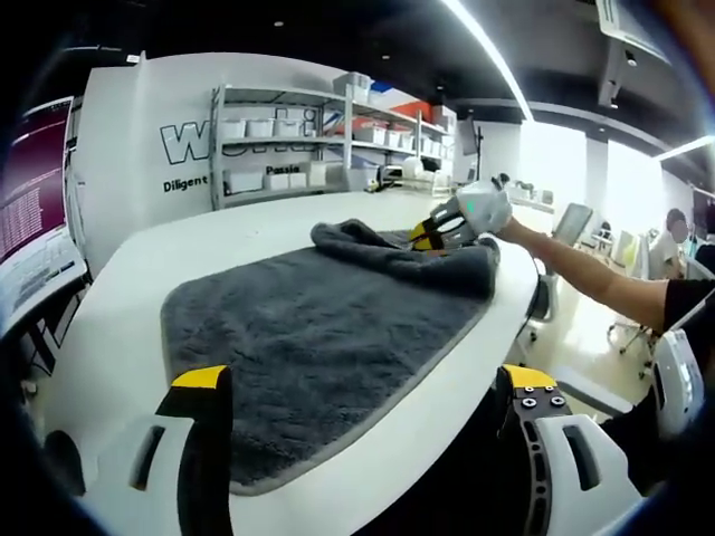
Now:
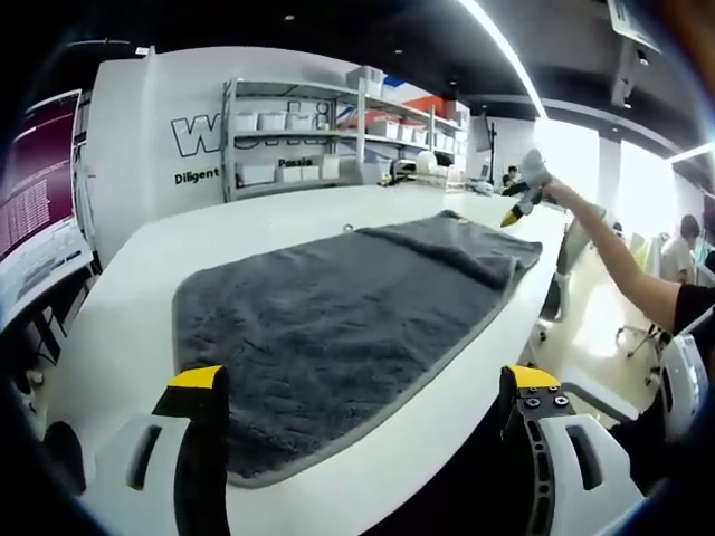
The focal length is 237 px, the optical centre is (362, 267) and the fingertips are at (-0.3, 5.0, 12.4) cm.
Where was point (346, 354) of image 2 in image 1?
[335, 360]
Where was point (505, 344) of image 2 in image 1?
[490, 346]
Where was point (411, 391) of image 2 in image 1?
[400, 394]
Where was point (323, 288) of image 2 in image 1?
[309, 297]
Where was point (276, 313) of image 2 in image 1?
[264, 323]
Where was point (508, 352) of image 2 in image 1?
[494, 353]
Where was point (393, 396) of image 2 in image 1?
[383, 400]
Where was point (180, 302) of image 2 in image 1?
[168, 314]
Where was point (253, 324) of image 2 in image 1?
[242, 335]
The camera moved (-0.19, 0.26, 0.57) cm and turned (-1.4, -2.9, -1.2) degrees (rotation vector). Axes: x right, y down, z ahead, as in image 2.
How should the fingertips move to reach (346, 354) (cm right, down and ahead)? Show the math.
In image 1: (335, 360)
Lens distortion: small
Without the rotation = (335, 360) rotated by (1.4, 2.9, 1.2) degrees = (345, 353)
Disparity in x = 345 - 346 = -1 px, too small to triangulate
Depth by eye ≈ 18.6 cm
Right of the camera ≈ -1.3 cm
Down from the camera ≈ 7.2 cm
From the fingertips = (right, down, depth) - fingertips = (-1.3, 7.2, 18.6) - (-0.3, 5.0, 12.4) = (-1.0, 2.2, 6.2) cm
Between the fingers? no
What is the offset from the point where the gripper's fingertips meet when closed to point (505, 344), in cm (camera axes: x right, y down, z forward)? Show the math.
In image 1: (490, 346)
Lens distortion: too large to triangulate
Depth by eye ≈ 20.1 cm
Right of the camera ≈ 14.6 cm
Down from the camera ≈ 7.9 cm
From the fingertips = (right, down, depth) - fingertips = (14.6, 7.9, 20.1) - (-0.3, 5.0, 12.4) = (14.9, 2.9, 7.7) cm
Between the fingers? no
